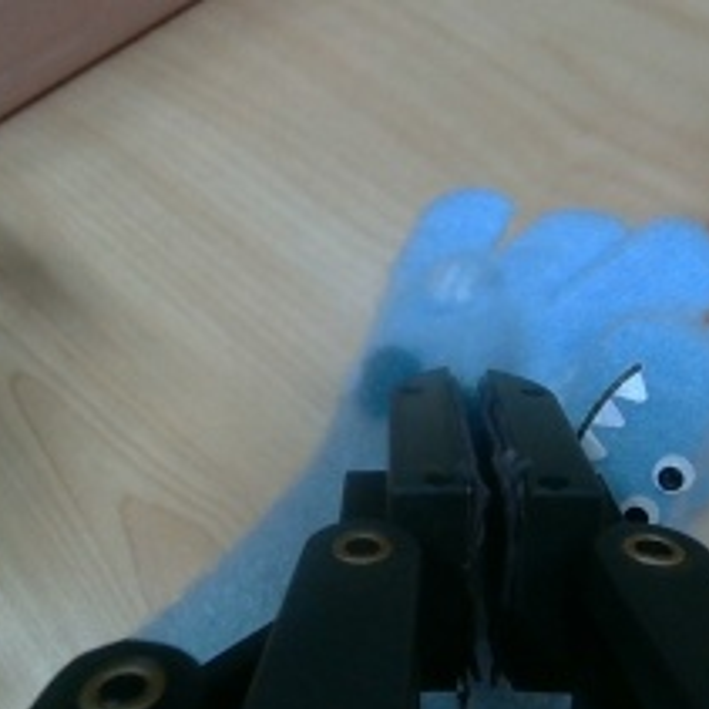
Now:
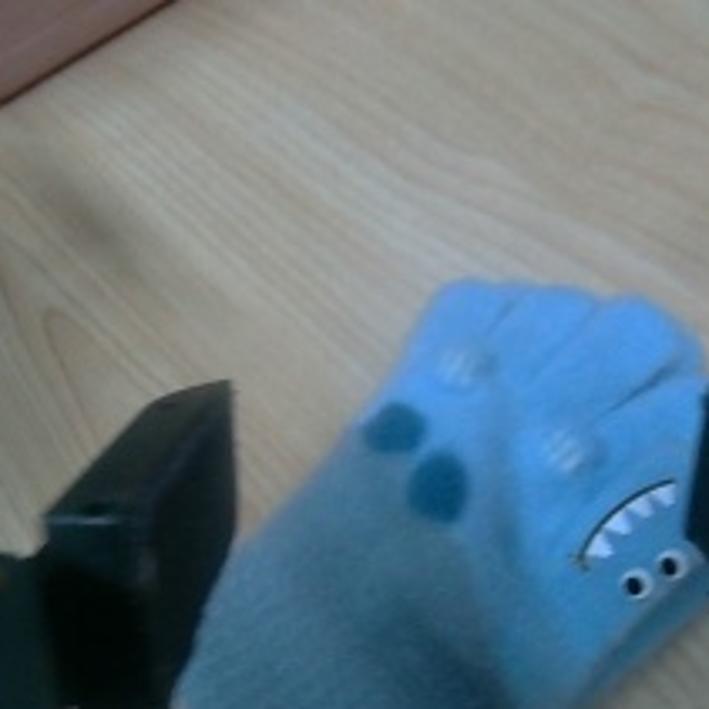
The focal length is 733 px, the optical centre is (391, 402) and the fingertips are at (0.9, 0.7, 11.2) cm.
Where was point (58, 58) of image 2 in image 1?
[3, 109]
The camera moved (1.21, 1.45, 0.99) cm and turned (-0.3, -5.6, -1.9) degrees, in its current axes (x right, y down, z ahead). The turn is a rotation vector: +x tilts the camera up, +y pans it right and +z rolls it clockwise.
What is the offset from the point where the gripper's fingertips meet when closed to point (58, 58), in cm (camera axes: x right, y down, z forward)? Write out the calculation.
Match in image 1: (3, 109)
Lens distortion: small
Corrected for the turn = (3, 109) rotated by (0.3, 5.6, 1.9) degrees = (99, 107)
Shift in y = 107 - 58 = 49 px
Pixels from centre = 107 - 402 = -295 px
Depth = (focal length × move down - pixels from centre × move ahead) / shift = (733 × 1.45 - (-295) × 0.99) / 49 = (1062.85 - (-292.05)) / 49 = 1354.9 / 49 = 27.7 cm
Right of the camera ≈ -12.7 cm
Down from the camera ≈ -13.1 cm
Offset = (right, down, depth) - fingertips = (-12.7, -13.1, 27.7) - (0.9, 0.7, 11.2) = (-13.6, -13.8, 16.5) cm
Would closing now pinch that exact spot? no
